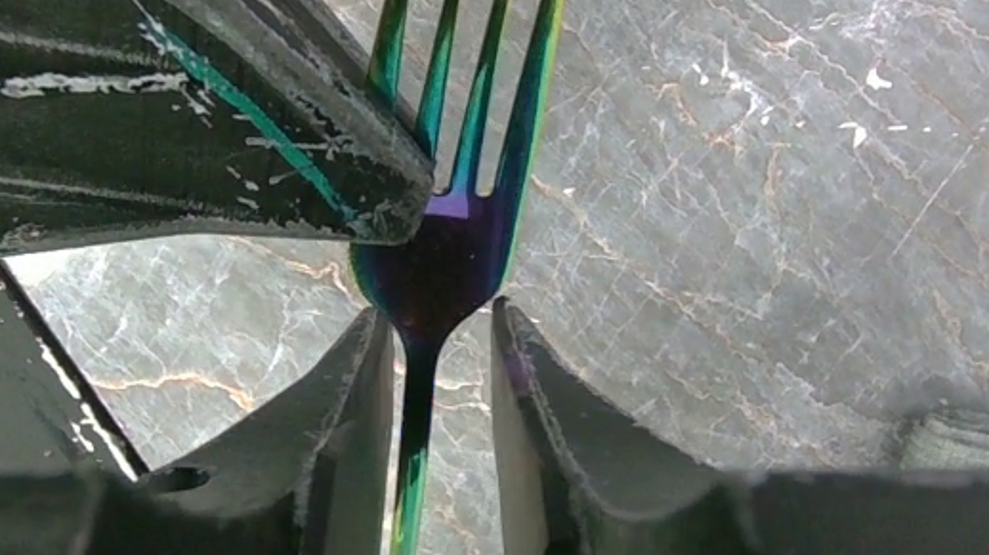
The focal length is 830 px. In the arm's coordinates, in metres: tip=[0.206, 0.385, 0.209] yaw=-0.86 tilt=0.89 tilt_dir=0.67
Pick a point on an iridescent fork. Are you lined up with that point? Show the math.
Iridescent fork: pixel (428, 279)
Going straight down, the gripper lands at: (441, 322)
Offset right in the picture ≈ -0.004 m
Offset up in the picture ≈ 0.010 m
Picture right, in the arm's axes = (cos(yaw), sin(yaw)) = (cos(-0.86), sin(-0.86)) = (0.652, -0.758)
Picture up, in the arm's axes = (-sin(yaw), cos(yaw)) = (0.758, 0.652)
Move = offset right · picture right + offset up · picture up = -0.004 · (0.652, -0.758) + 0.010 · (0.758, 0.652) = (0.005, 0.010) m
Goal = tip + move = (0.206, 0.385) + (0.005, 0.010) = (0.211, 0.395) m
Distance to move = √(0.005² + 0.010²) = 0.011 m
Lined up (within 0.02 m)? 0.011 < 0.02, so yes
